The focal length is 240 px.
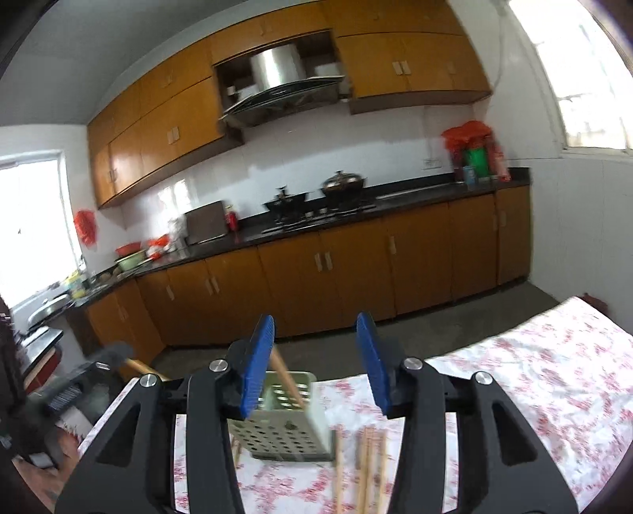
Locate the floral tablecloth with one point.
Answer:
(534, 380)

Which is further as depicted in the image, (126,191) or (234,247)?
(126,191)

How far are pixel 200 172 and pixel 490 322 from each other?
8.290ft

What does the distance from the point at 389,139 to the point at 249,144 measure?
113.6 cm

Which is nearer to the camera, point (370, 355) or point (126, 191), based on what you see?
point (370, 355)

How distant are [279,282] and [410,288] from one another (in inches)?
32.45

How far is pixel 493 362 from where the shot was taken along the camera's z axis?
33.3 cm

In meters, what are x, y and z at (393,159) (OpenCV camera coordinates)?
(0.616, -0.773, 1.767)

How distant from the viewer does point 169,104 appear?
1372 mm

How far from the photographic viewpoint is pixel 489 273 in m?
1.392

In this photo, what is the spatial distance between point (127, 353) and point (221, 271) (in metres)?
1.438

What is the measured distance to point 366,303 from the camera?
151.7 cm

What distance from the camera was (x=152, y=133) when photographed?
1.447 m

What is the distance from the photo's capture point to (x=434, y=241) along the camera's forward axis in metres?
1.365

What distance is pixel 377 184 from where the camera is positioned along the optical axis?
1.833 meters

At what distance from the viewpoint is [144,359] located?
1459mm

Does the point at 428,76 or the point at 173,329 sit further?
the point at 173,329

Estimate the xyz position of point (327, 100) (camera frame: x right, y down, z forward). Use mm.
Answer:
(88, -1186, 1583)
